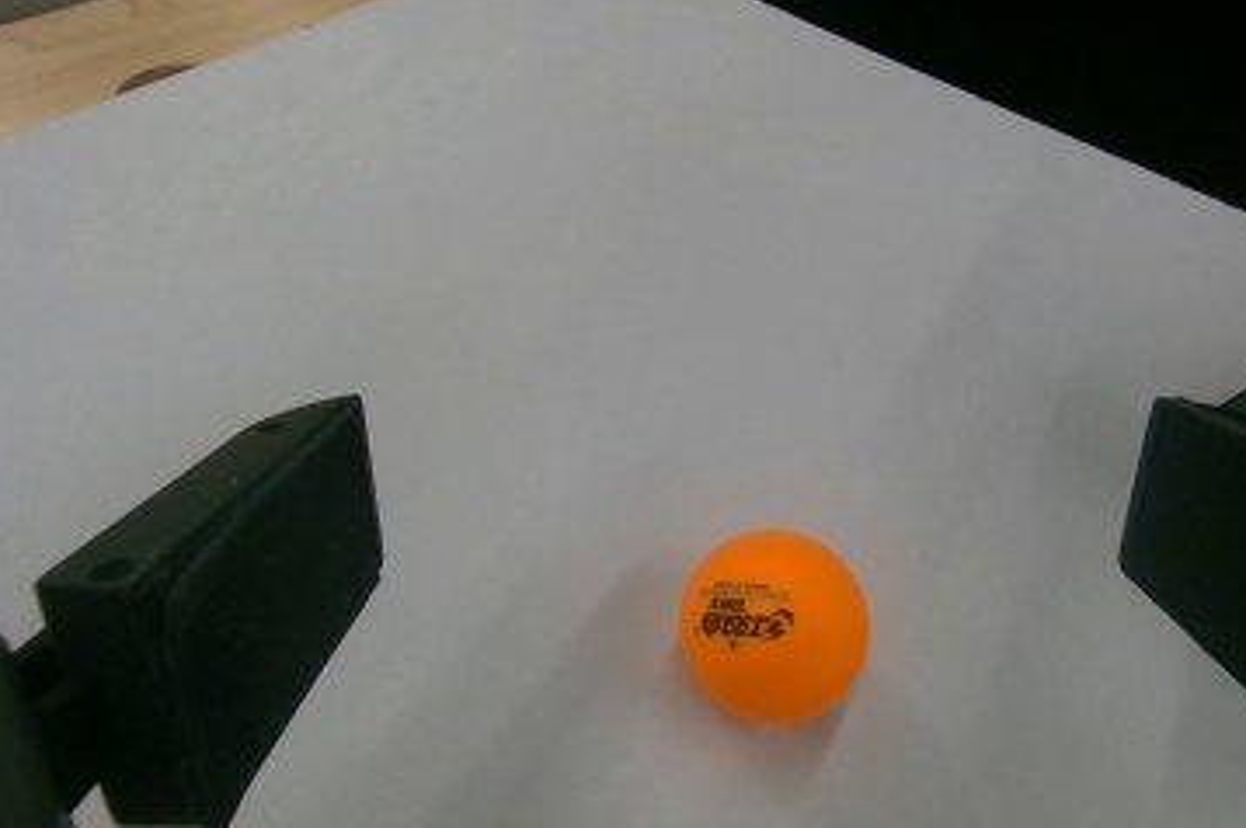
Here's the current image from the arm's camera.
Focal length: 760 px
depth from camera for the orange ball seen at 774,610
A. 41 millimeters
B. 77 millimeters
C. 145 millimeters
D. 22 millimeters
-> C
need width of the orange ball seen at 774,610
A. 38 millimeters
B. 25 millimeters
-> A
